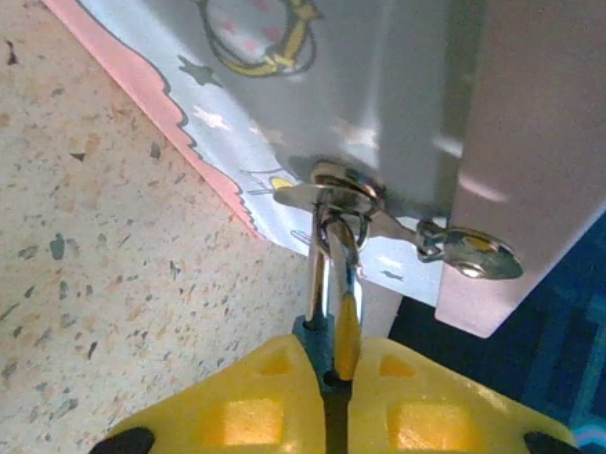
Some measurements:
* **range to the hasp at (343, 188) from gripper tips:** 0.03 metres
